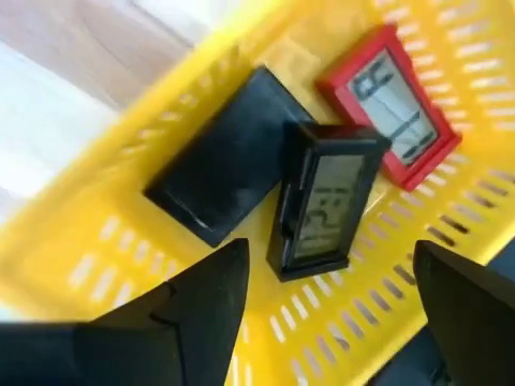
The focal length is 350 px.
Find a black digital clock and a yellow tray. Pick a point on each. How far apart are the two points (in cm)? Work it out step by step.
Black digital clock: at (321, 198), depth: about 13.0 cm
Yellow tray: at (471, 224), depth: about 14.1 cm
Offset across the image: about 6.2 cm
Depth offset = 14.1 - 13.0 = 1.1 cm
Total distance = sqrt(offset across the image^2 + depth offset^2) = sqrt(6.2^2 + 1.1^2) = 6.3 cm
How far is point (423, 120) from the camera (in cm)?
15.4
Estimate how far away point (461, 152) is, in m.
0.162
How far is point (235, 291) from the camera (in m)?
0.090
